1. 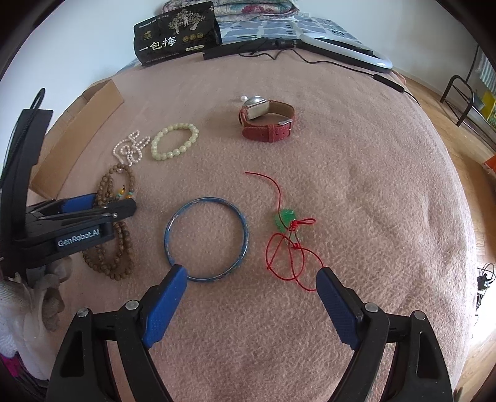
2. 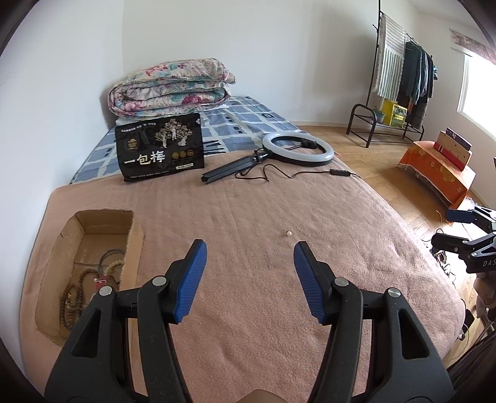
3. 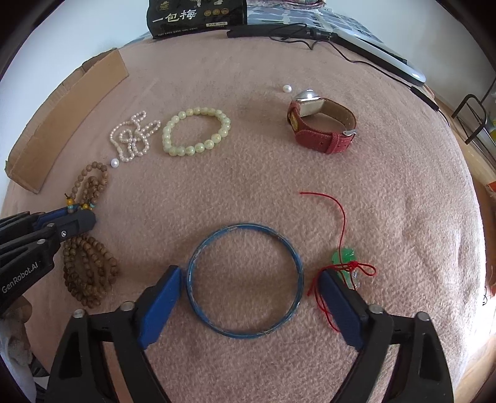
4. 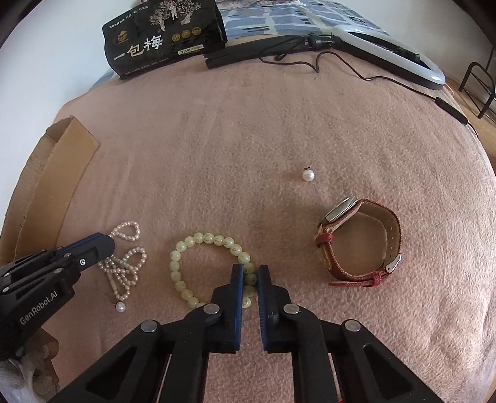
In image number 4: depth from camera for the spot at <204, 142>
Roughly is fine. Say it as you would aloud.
Eighteen centimetres

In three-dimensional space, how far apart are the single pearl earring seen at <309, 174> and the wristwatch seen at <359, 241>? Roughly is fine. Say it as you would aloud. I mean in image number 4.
Six centimetres

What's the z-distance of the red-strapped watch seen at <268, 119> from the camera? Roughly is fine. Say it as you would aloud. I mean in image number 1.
Twenty centimetres

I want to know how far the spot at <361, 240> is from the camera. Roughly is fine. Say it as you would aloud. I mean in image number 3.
Eleven centimetres

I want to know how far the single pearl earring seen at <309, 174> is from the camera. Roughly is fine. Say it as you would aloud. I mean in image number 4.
Fourteen centimetres

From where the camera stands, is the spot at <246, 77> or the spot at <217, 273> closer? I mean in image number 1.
The spot at <217, 273>

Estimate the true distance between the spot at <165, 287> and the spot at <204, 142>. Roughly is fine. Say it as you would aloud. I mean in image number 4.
Thirteen centimetres

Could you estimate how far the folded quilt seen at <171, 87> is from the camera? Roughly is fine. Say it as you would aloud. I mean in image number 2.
Eighty-eight centimetres

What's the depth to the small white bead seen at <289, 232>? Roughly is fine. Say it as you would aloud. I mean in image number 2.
Thirty-five centimetres

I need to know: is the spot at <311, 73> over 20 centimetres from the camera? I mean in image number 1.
Yep

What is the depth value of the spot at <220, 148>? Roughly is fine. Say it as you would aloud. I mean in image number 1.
Eighteen centimetres

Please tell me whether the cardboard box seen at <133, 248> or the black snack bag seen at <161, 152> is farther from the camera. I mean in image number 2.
The black snack bag

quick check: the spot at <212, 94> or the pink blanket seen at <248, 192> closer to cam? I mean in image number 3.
The pink blanket seen at <248, 192>

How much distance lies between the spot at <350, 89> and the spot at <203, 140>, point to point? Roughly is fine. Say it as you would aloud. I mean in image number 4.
Eighteen centimetres

